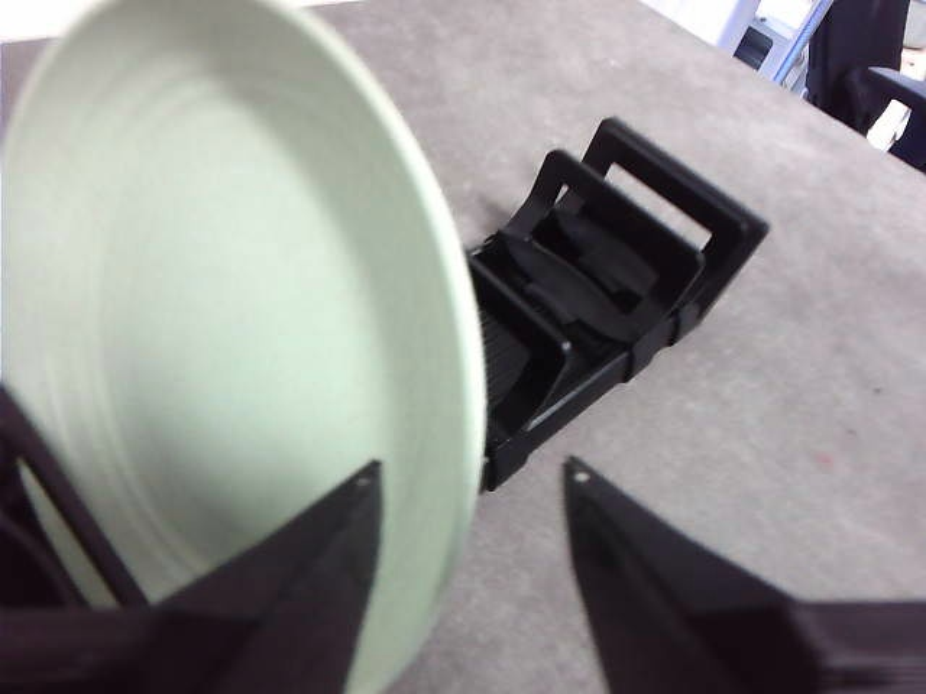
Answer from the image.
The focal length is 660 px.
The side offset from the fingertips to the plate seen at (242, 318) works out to 0.07 m left.
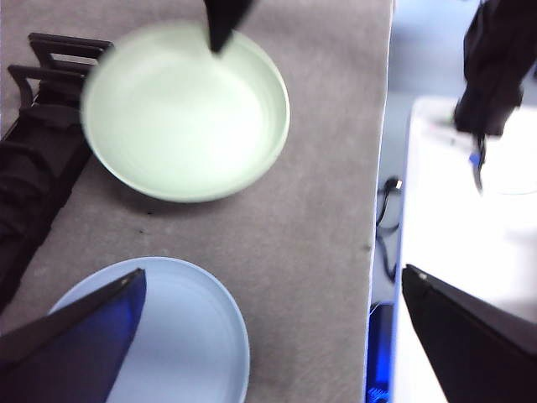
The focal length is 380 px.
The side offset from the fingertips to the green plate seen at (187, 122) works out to 0.10 m left.
